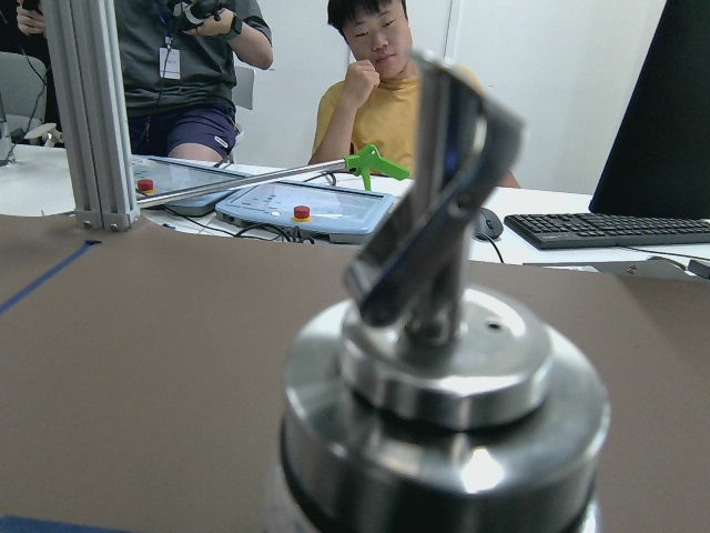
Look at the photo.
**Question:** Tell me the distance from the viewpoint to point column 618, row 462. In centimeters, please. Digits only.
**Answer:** 34.0

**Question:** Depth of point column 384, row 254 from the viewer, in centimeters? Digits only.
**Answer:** 16.4

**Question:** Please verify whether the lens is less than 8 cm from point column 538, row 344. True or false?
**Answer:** False.

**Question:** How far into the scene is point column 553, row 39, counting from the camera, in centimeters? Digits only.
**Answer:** 218.5

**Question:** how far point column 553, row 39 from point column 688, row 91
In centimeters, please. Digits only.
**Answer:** 179.4

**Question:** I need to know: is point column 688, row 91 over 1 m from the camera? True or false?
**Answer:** False.

